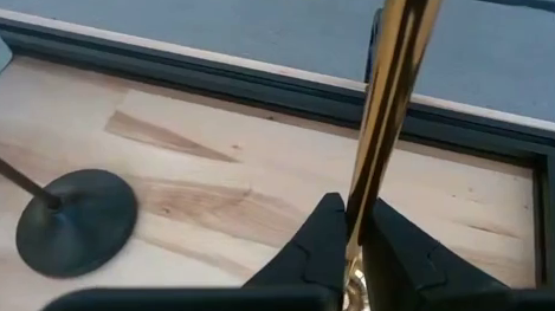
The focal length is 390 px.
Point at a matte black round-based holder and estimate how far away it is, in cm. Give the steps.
Pixel: (72, 235)
Edges: (44, 188), (109, 259)
Apparent span = sqrt((109 - 44)^2 + (259 - 188)^2) = 96 px
Real span ≈ 5.9 cm
Depth = focal length * real span / apparent span = 390 * 5.9 / 96 = 24.0 cm
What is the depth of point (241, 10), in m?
1.627
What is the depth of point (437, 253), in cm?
7.0
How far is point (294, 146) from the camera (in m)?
0.268
